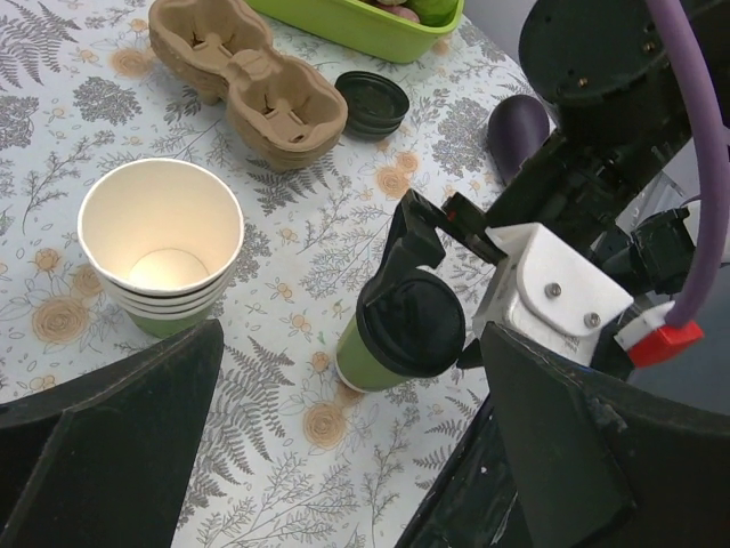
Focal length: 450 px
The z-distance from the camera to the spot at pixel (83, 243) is 0.24 meters.
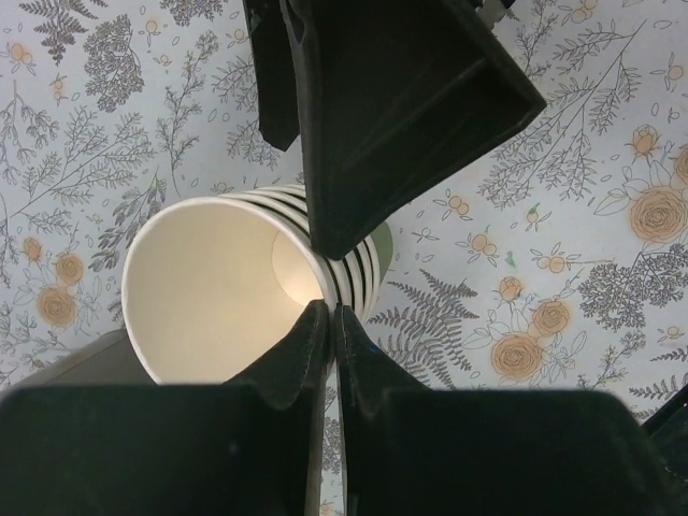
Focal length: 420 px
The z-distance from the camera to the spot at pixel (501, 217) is 0.32 meters.
